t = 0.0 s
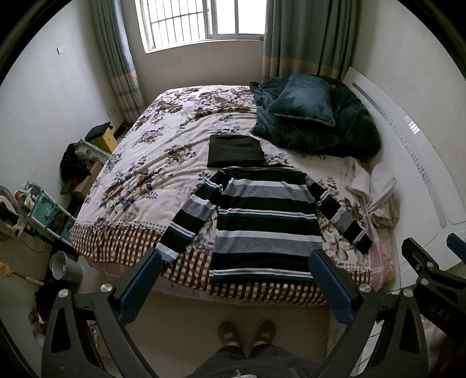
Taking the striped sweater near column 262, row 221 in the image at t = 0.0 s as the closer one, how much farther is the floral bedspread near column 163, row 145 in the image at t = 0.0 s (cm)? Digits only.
25.2
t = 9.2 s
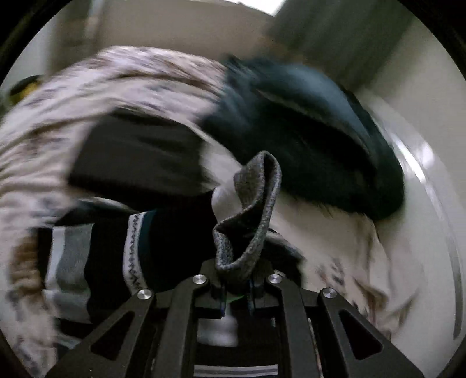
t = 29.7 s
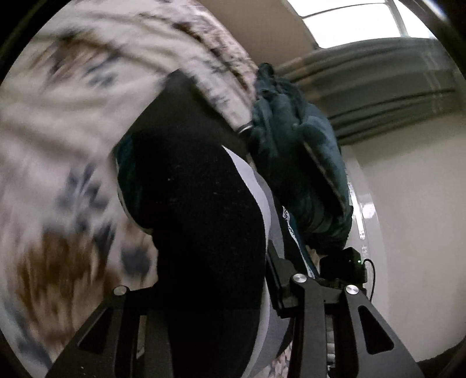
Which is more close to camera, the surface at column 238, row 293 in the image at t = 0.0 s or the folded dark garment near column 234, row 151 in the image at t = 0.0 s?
surface at column 238, row 293 in the image at t = 0.0 s
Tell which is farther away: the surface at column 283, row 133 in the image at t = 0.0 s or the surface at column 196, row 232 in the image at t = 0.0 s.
surface at column 283, row 133 in the image at t = 0.0 s
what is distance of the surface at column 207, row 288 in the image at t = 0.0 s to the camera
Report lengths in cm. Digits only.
59.3
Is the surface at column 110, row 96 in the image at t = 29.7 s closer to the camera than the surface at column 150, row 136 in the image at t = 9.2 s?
yes
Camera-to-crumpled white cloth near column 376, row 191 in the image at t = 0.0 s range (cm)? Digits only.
71.1
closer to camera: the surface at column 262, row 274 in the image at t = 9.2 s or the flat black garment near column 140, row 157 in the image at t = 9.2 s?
surface at column 262, row 274 in the image at t = 9.2 s
